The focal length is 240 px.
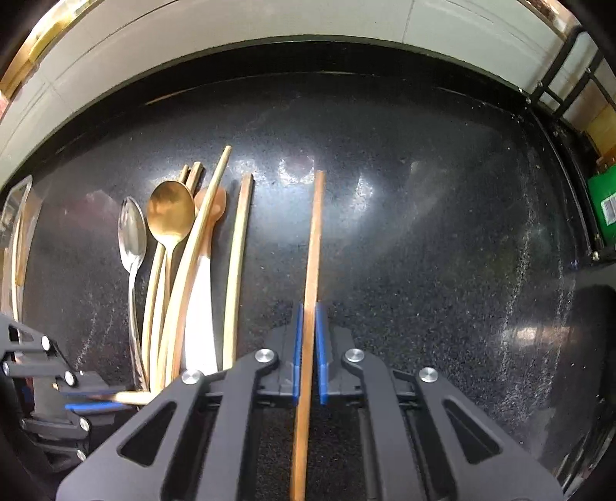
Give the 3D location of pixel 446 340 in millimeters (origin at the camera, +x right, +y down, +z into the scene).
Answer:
(85, 54, 122)

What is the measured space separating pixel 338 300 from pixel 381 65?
0.232m

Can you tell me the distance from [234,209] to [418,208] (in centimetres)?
12.2

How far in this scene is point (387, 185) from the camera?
5.94 inches

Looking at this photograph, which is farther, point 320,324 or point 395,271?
point 395,271

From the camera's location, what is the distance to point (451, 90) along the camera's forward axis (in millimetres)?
189

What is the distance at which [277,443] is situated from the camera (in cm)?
10.6

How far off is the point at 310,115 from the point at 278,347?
0.563 feet

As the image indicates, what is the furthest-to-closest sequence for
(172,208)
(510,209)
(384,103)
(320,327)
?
(384,103), (510,209), (172,208), (320,327)

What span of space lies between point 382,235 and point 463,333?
8.5 cm

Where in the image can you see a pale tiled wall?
(269,23)

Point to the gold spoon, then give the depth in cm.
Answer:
[171,215], 12.3 cm

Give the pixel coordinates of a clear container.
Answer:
[17, 231]

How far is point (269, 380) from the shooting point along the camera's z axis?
0.230ft

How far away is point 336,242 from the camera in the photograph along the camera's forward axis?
140mm

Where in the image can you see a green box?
[605, 204]

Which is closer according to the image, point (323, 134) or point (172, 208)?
point (172, 208)

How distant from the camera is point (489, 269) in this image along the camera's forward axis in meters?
0.134

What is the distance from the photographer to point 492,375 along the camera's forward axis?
113mm

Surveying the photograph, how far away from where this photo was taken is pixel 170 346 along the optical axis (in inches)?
4.25

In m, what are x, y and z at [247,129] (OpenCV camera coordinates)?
(-0.050, -0.099, 0.167)

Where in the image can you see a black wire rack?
(579, 87)
